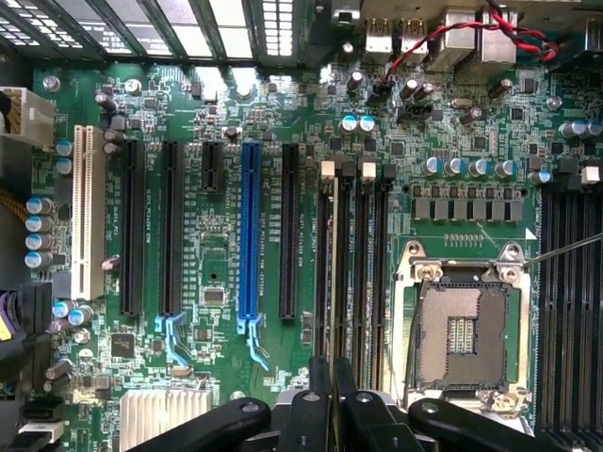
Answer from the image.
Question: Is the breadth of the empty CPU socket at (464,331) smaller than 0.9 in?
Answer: No

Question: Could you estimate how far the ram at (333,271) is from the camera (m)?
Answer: It's 0.197 m away.

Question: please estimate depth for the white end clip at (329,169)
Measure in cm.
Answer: I'd say 18.1 cm.

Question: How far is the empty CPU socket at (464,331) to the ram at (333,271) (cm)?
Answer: approx 8.1 cm

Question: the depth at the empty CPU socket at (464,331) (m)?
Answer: Looks like 0.203 m.

